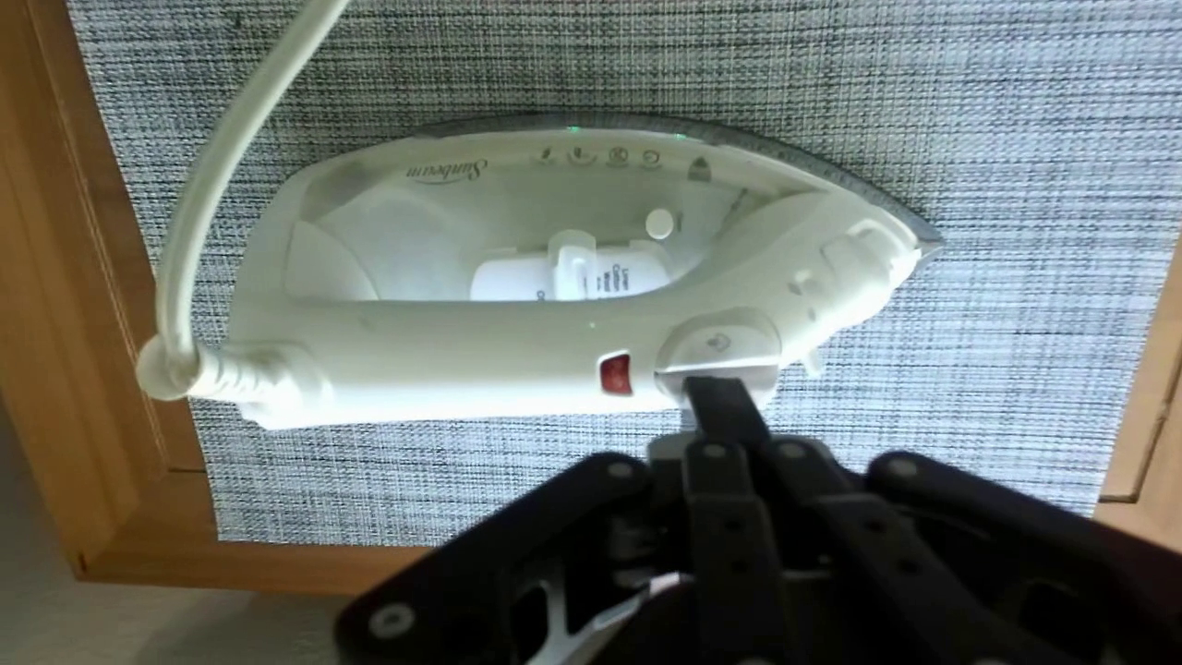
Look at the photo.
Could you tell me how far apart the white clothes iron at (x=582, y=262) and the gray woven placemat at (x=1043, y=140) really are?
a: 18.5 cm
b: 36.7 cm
a
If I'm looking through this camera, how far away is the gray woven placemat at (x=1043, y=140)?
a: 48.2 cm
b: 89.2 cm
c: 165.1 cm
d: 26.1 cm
d
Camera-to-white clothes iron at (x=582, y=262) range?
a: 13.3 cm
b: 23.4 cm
b
